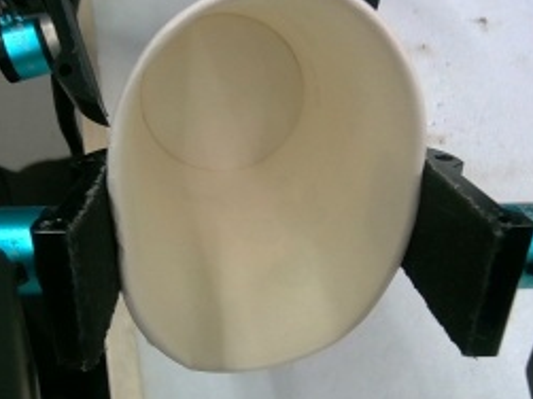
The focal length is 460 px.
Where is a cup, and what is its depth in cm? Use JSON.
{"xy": [264, 181], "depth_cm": 14.4}
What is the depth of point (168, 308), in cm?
9.6
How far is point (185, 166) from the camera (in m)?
0.15
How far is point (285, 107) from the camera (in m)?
0.14
